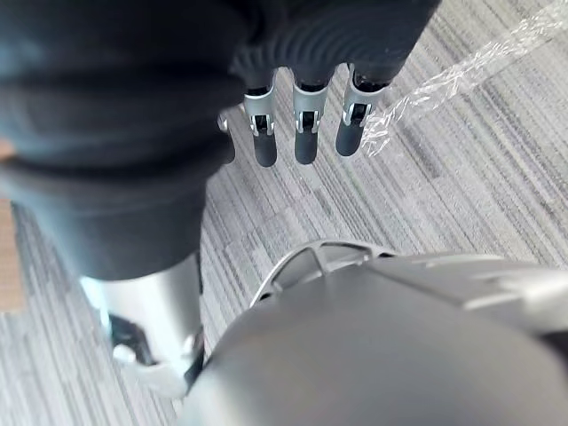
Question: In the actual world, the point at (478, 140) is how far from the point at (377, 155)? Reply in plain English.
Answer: About 169 mm, straight-line.

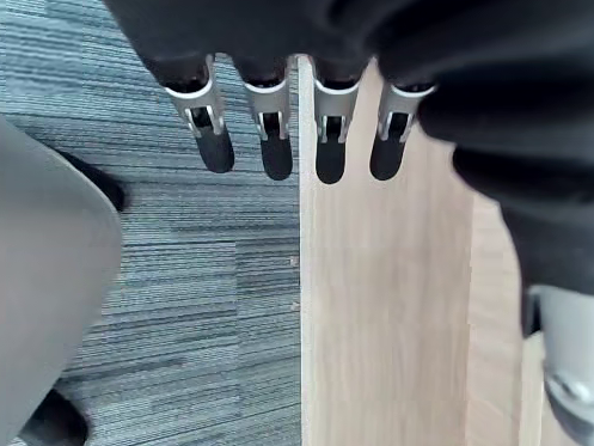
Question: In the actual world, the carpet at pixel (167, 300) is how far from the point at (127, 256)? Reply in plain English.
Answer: About 92 mm, straight-line.

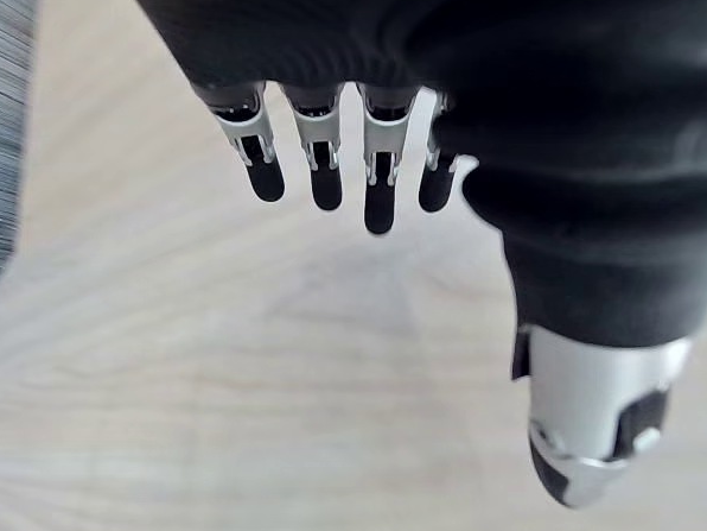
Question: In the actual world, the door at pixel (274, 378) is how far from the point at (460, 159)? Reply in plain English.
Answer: About 204 mm, straight-line.

